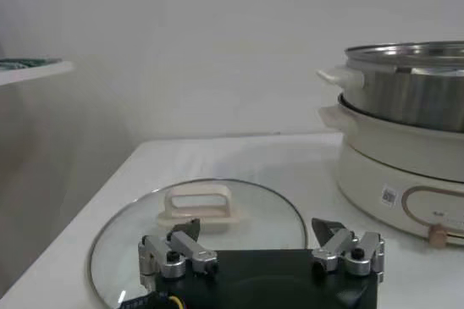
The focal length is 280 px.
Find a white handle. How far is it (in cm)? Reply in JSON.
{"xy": [344, 77], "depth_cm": 35.6}
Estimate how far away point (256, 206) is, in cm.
42.9
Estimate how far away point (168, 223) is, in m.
0.370
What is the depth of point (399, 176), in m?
0.334
